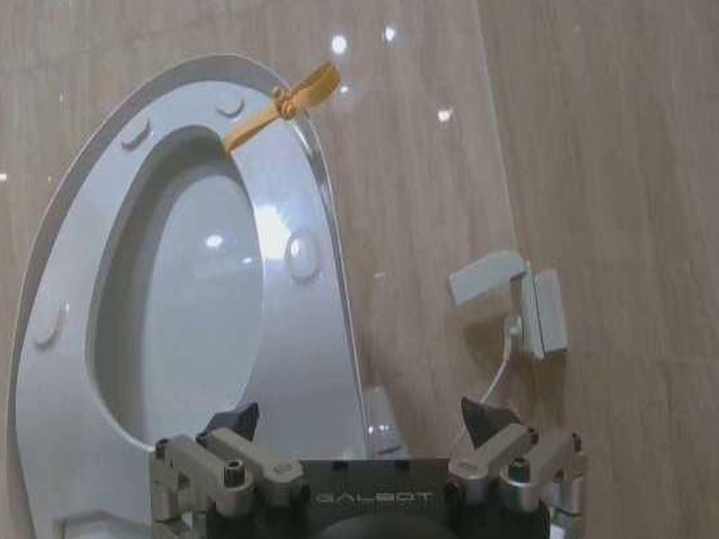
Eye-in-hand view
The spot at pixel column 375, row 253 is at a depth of 30 inches.
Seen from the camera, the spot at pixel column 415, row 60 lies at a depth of 32 inches.
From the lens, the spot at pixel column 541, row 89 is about 23 inches away.
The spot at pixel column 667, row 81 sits 14 inches from the camera.
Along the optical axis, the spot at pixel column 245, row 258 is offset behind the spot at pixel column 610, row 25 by 4 inches.
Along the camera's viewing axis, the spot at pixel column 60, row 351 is 17 inches out.
